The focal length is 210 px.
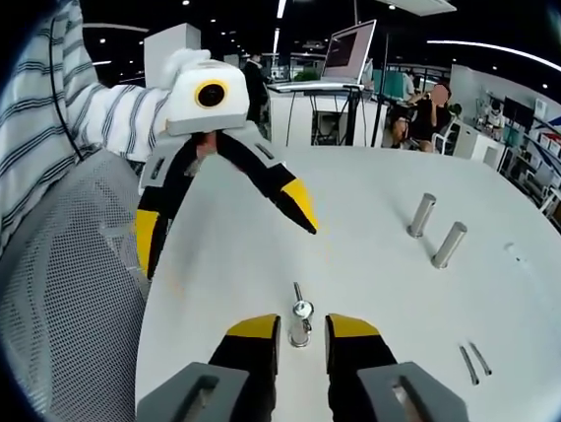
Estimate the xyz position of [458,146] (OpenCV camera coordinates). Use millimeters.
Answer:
(2677, -1053, 2237)

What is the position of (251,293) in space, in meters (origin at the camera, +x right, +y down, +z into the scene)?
(-0.030, 0.082, 0.198)

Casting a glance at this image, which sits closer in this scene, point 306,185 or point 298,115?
point 306,185

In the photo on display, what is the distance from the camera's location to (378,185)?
369 mm

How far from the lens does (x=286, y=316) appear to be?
0.576 ft

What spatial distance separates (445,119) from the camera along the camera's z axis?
1.505 metres

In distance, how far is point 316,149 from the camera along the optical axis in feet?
1.716

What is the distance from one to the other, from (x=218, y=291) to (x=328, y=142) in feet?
8.411

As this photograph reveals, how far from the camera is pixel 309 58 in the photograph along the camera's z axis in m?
4.004

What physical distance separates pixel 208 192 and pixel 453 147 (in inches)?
141.32

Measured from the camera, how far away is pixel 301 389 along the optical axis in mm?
119

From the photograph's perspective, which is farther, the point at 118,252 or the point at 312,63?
the point at 312,63

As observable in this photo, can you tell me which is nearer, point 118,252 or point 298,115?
point 118,252

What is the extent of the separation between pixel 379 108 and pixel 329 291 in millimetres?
1856

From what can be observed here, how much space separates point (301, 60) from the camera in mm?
4044

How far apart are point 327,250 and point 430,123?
2182 mm

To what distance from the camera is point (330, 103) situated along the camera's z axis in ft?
5.540

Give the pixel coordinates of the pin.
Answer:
[301, 328]
